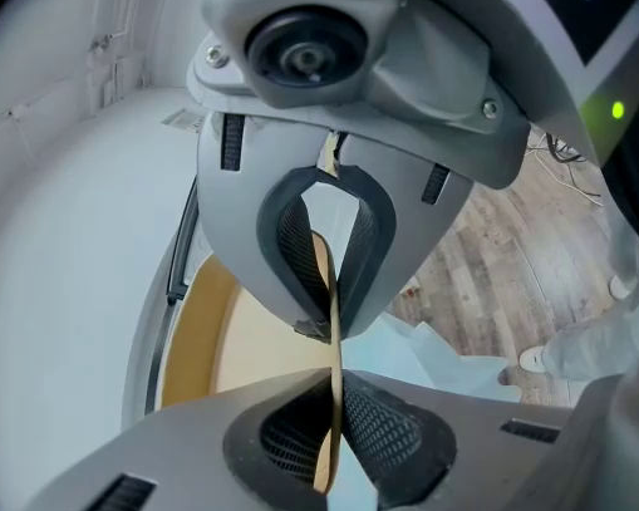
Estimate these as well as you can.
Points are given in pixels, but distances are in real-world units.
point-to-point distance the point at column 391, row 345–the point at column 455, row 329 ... 77.8 centimetres.
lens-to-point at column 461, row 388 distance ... 26.7 centimetres.
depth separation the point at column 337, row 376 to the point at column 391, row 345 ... 30.2 centimetres.
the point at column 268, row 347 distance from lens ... 13.8 centimetres.
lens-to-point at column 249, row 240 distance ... 8.0 centimetres.
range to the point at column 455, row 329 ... 84.6 centimetres.
